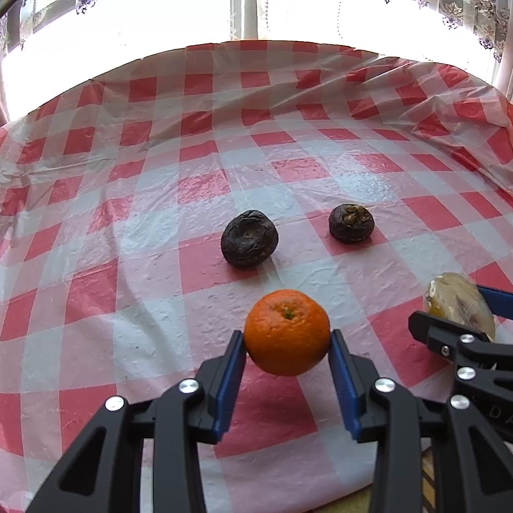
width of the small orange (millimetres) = 37
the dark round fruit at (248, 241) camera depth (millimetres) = 172
